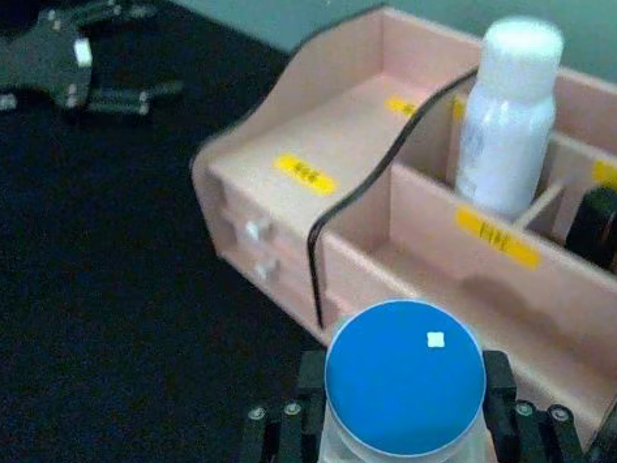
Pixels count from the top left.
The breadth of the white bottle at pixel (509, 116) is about 4.1 centimeters.
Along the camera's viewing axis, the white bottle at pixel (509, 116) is 23.7 centimeters out.
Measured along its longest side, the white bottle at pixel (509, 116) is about 9.7 centimeters.
